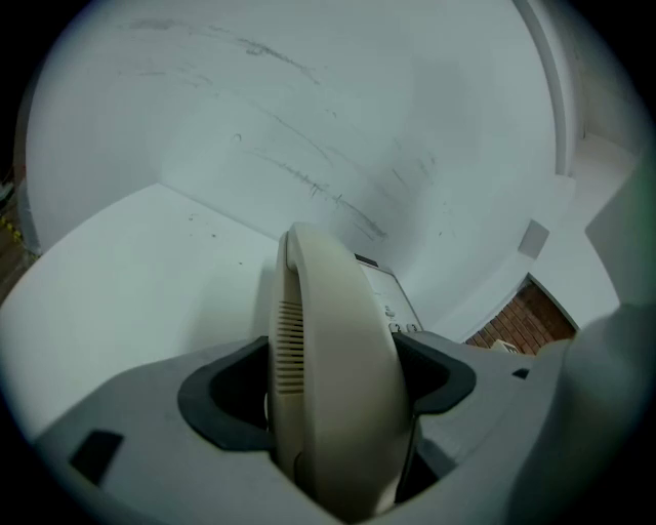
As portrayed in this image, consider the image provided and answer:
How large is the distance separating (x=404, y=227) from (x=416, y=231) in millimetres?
48

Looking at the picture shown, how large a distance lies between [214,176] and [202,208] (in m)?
0.06

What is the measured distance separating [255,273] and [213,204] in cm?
16.7

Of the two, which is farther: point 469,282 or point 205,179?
point 469,282

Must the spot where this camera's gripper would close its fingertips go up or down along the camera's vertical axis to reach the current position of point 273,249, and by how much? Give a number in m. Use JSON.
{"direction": "up", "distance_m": 0.076}

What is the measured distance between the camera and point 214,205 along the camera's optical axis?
0.802 feet

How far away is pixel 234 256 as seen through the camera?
0.694ft

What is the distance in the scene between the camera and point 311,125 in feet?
0.67

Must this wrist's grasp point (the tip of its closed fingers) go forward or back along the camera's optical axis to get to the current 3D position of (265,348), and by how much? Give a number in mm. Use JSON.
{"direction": "back", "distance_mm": 29}

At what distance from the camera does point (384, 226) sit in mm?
351

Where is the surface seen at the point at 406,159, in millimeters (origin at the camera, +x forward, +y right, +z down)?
(264, 159, -210)

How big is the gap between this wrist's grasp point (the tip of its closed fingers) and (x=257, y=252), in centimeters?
20.4

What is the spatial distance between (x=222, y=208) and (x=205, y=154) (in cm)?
10.4

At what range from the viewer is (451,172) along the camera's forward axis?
292 mm

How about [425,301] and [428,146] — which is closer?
[428,146]

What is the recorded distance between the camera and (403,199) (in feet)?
1.04

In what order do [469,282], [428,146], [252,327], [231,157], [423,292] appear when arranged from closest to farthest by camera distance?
[252,327] < [231,157] < [428,146] < [423,292] < [469,282]

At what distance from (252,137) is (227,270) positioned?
0.21 metres

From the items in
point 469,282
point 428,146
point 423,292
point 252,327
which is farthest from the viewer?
point 469,282

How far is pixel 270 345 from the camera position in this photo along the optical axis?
0.08m

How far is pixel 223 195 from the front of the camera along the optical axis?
24.0 centimetres

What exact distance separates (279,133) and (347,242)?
0.847 feet

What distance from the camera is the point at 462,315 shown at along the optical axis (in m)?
0.87

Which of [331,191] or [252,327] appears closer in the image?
[252,327]

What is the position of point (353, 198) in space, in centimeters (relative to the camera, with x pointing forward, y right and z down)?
(29.7, 4.9, -12.8)

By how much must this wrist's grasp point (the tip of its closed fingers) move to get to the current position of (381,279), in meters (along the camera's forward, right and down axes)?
(0.047, 0.048, -0.035)

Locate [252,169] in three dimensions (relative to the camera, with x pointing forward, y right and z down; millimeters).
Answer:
(228, -132, -159)
